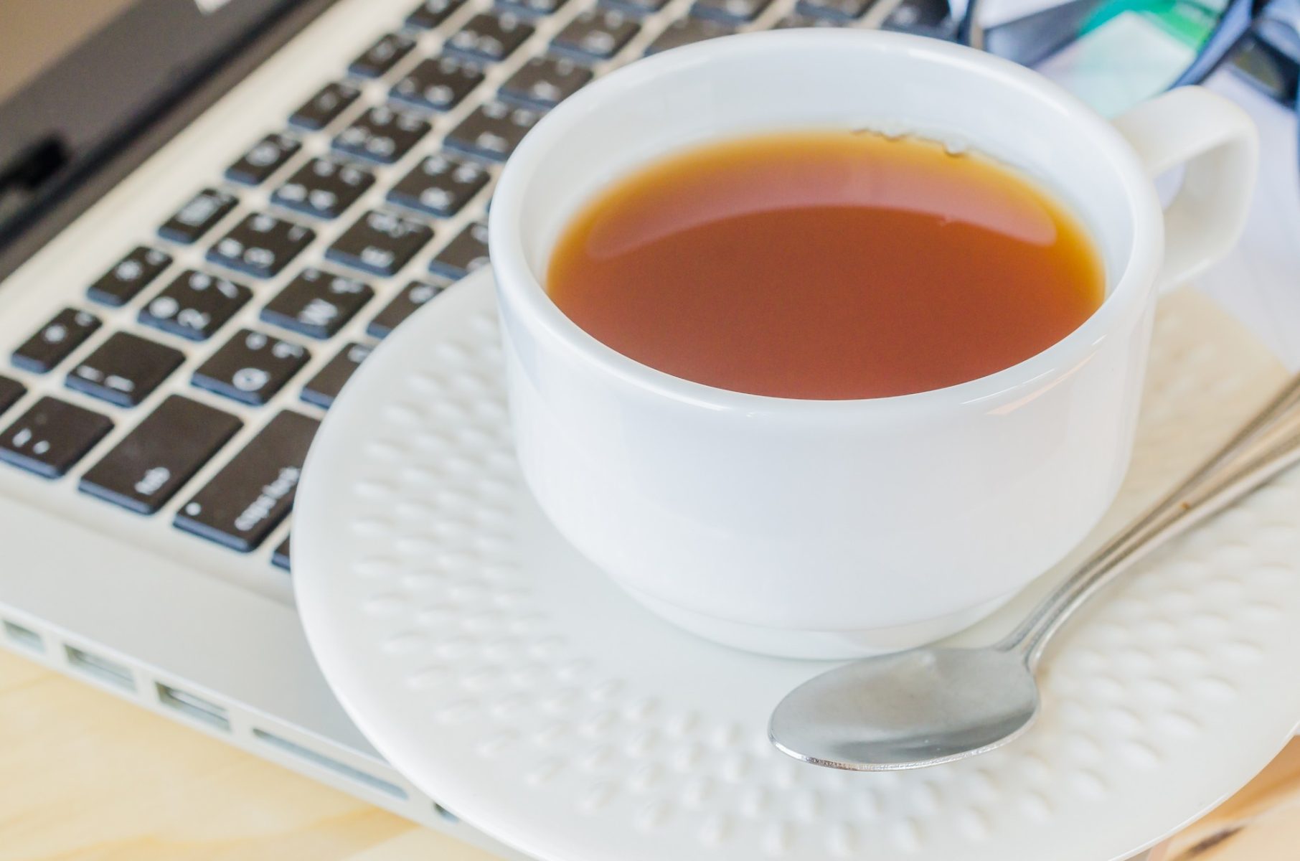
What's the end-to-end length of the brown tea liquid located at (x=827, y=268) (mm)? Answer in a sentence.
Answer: At its longest, the brown tea liquid located at (x=827, y=268) measures roughly 73 millimetres.
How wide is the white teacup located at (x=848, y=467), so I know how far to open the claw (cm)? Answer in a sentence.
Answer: For the white teacup located at (x=848, y=467), the width is 9.4 centimetres.
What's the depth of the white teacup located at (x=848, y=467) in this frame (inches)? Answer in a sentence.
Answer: The white teacup located at (x=848, y=467) is at a depth of 9.0 inches.
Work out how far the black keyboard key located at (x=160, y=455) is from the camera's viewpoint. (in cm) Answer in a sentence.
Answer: The depth of the black keyboard key located at (x=160, y=455) is 30.1 centimetres.
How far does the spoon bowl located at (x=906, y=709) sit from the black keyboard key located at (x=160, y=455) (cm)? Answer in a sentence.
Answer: The actual distance between the black keyboard key located at (x=160, y=455) and the spoon bowl located at (x=906, y=709) is close to 12.1 centimetres.
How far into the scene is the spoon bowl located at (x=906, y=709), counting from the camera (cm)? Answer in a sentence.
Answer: Along the camera's viewing axis, the spoon bowl located at (x=906, y=709) is 24.7 centimetres out.
